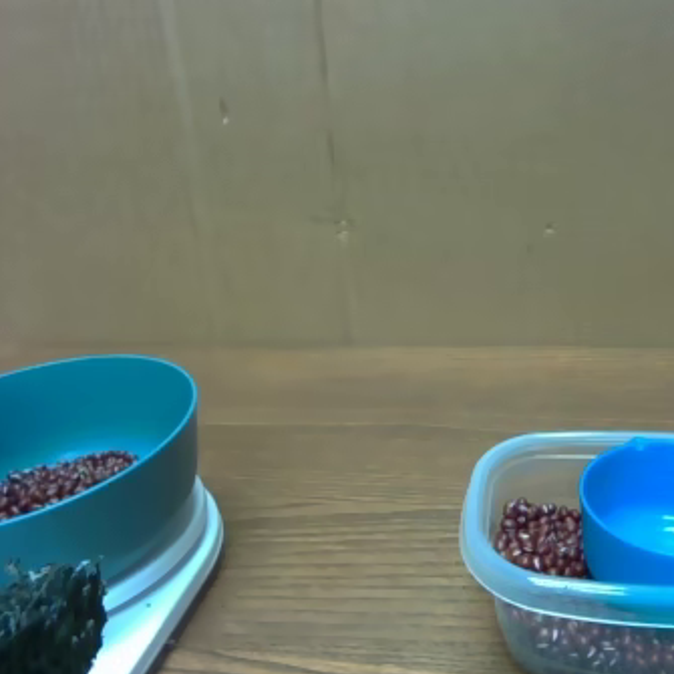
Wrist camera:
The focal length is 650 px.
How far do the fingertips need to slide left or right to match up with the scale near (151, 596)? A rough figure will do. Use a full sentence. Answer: The TCP must translate sideways to align with the scale, by 138mm to the left.
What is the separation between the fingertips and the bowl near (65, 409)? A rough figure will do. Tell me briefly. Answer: The bowl near (65, 409) lies roughly 379mm from the fingertips.
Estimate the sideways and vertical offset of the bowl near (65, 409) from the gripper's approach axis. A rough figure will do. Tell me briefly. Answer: Move the gripper 224mm to the left and 124mm down.
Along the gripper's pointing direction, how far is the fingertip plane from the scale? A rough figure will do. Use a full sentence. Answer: Looking down the gripper's axis, the fingertips are behind the scale by 174mm.
